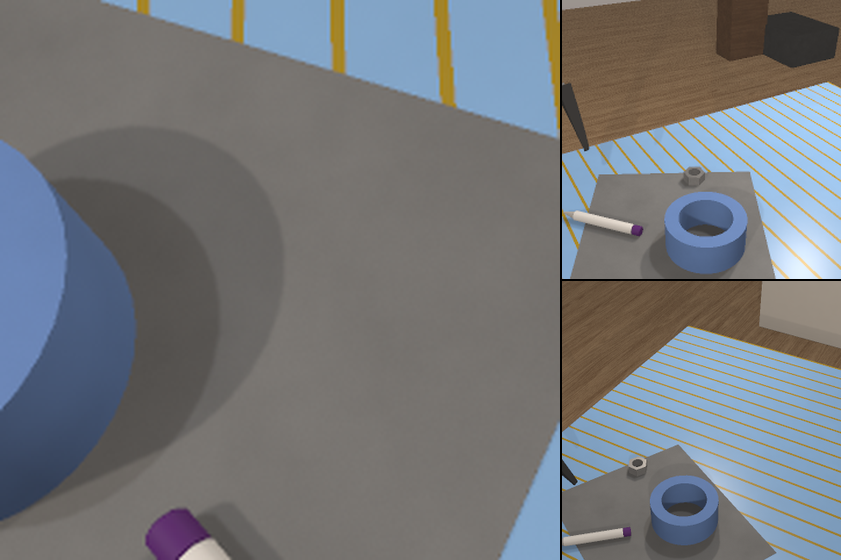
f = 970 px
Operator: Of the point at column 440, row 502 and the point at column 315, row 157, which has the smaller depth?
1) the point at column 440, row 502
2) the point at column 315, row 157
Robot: 1)
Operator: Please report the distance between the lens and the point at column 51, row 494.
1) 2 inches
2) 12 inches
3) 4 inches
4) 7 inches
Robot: 2)
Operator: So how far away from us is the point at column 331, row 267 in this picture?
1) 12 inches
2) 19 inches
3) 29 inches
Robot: 1)
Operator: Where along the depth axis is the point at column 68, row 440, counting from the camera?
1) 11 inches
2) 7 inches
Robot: 1)
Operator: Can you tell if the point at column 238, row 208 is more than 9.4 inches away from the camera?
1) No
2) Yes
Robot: 2)
